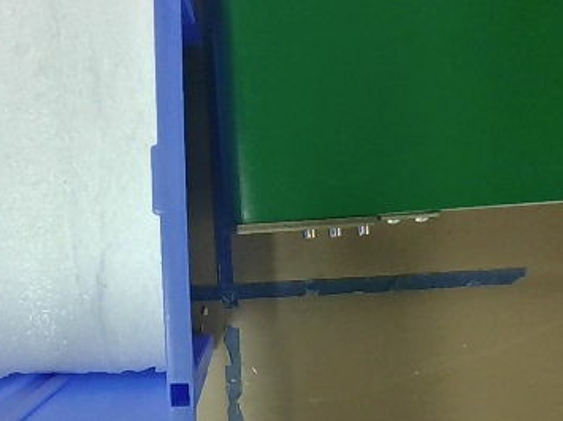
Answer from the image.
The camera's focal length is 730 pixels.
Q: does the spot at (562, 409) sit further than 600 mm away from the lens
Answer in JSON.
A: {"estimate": false}
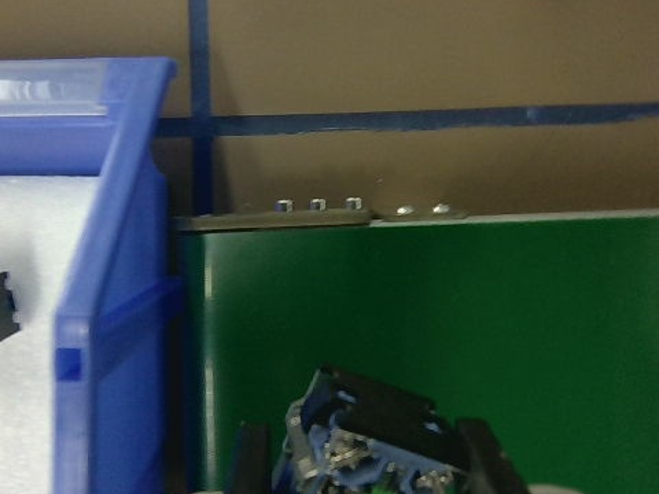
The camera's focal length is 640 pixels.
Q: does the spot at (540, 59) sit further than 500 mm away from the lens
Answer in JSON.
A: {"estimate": false}
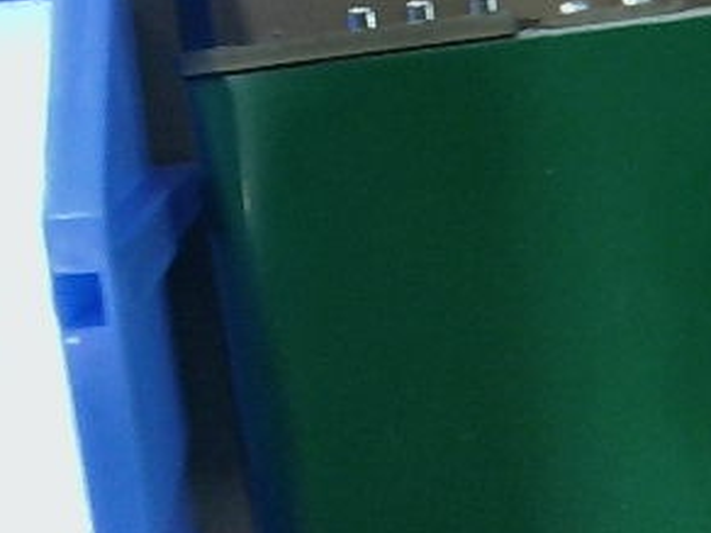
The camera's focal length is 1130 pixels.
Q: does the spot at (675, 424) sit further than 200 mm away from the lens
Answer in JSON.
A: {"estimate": true}
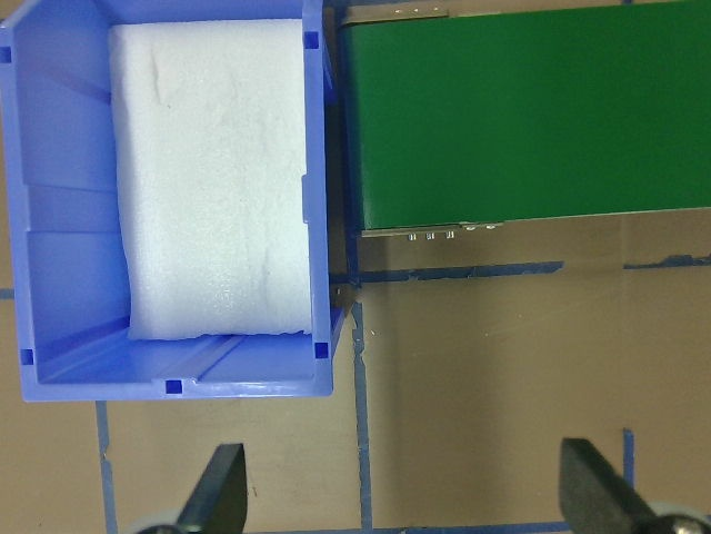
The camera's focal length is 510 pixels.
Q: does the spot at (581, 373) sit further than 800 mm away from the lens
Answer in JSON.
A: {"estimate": false}
